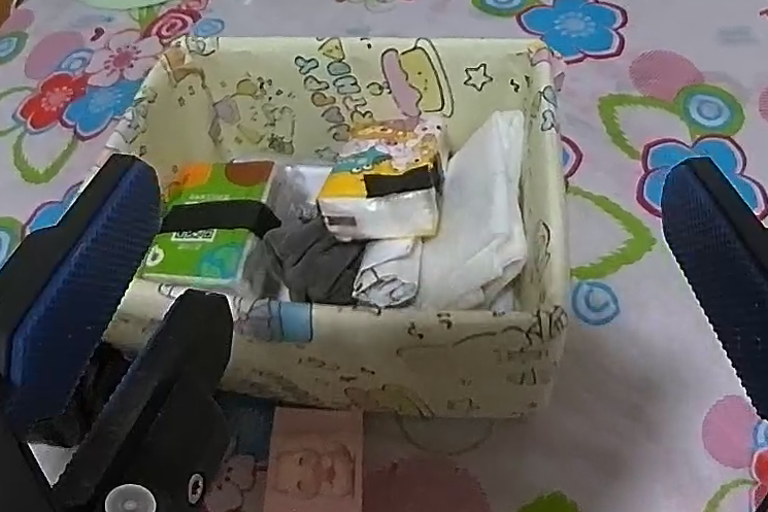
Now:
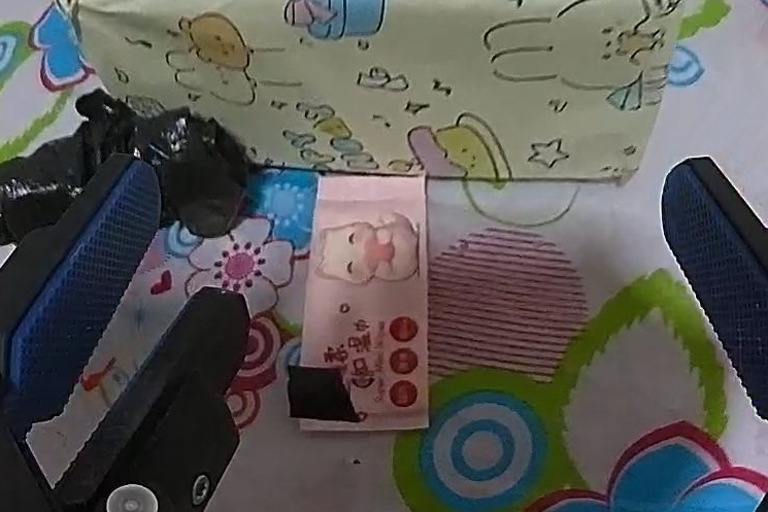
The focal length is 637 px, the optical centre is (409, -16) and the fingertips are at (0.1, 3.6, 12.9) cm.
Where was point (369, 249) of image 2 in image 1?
[315, 471]
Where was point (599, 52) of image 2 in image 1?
[493, 360]
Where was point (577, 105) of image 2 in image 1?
[482, 382]
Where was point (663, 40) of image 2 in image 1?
[548, 352]
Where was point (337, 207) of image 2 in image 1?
[289, 434]
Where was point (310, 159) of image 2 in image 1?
[267, 394]
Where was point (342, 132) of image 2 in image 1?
[290, 385]
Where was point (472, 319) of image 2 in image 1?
out of view
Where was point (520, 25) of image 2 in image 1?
[423, 348]
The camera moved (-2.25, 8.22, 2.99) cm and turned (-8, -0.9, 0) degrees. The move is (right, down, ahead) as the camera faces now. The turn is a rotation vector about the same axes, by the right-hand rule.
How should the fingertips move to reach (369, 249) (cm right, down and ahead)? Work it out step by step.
Match in image 1: (315, 471)
Lens distortion: too large to triangulate
Depth: about 20.1 cm
Right of the camera: about -1.4 cm
Down from the camera: about 8.9 cm
From the fingertips = (right, down, depth) - fingertips = (-1.4, 8.9, 20.1) - (0.1, 3.6, 12.9) = (-1.5, 5.3, 7.2) cm
If I closed now, would that point be between the fingertips? no
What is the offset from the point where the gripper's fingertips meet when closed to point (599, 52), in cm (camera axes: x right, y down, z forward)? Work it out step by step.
Match in image 1: (493, 360)
Lens distortion: too large to triangulate
Depth: about 17.5 cm
Right of the camera: about 5.4 cm
Down from the camera: about 1.9 cm
From the fingertips = (right, down, depth) - fingertips = (5.4, 1.9, 17.5) - (0.1, 3.6, 12.9) = (5.3, -1.7, 4.6) cm
If I closed now, would that point be between the fingertips? no
